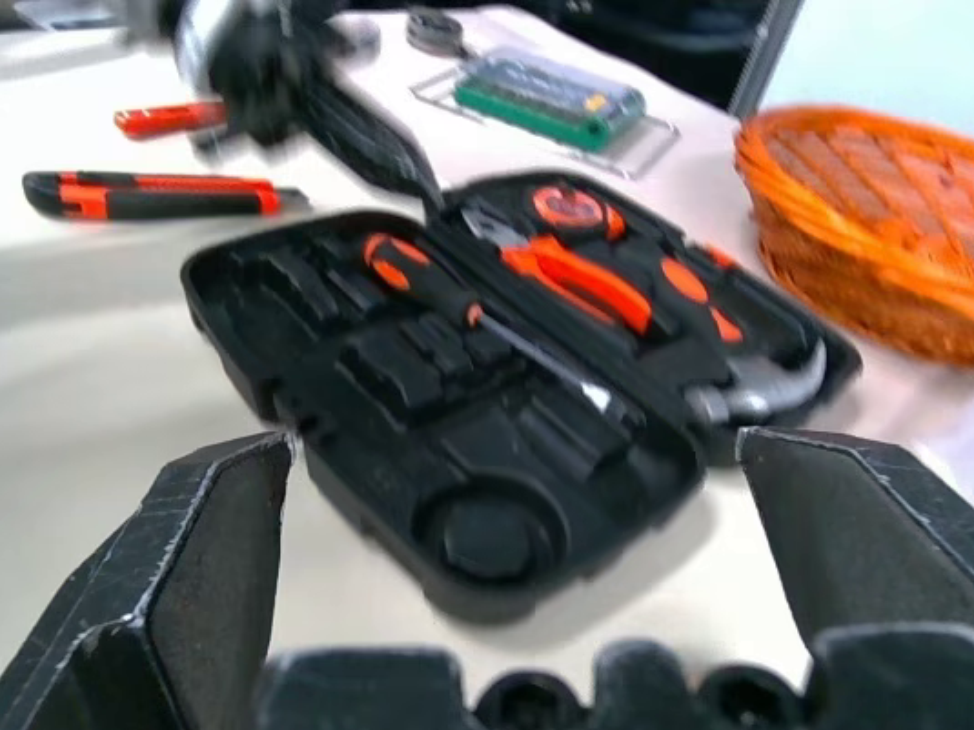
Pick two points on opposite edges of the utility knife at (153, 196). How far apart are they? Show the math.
Physical span ≈ 15.1 cm
Opposite edges: (26, 196), (303, 196)
Span in the image = 303 − 26 = 277 px
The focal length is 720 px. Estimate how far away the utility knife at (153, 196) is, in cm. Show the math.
Depth = focal length × physical span / span in the image = 720 × 15.1 / 277 = 39.2 cm
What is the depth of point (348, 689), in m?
0.050
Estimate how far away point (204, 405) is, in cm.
30.9
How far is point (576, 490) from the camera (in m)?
0.284
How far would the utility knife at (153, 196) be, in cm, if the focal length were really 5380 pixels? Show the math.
Depth = focal length × physical span / span in the image = 5380 × 15.1 / 277 = 293.3 cm
